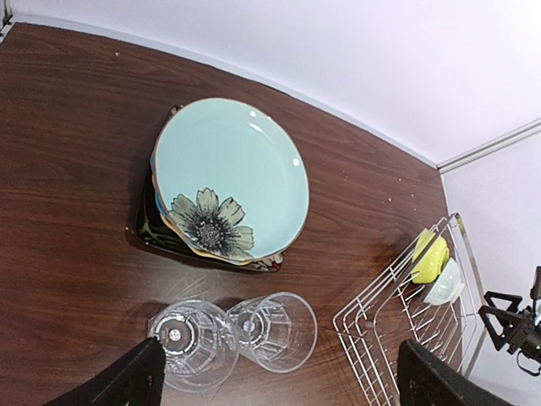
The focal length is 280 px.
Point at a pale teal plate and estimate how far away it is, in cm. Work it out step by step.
Location: (232, 182)
Endpoints: (169, 122), (295, 238)
Size in the image = sqrt((295 - 169)^2 + (238 - 122)^2) = 171 px
Real size ≈ 19.4 cm
Depth = focal length * real size / size in the image = 280 * 19.4 / 171 = 31.8 cm
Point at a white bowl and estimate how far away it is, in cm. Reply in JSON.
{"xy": [445, 291], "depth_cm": 48.7}
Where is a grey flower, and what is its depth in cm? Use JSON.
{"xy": [207, 222], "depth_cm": 29.3}
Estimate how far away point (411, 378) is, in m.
0.079
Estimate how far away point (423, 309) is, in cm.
55.4
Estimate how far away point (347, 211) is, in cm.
49.8
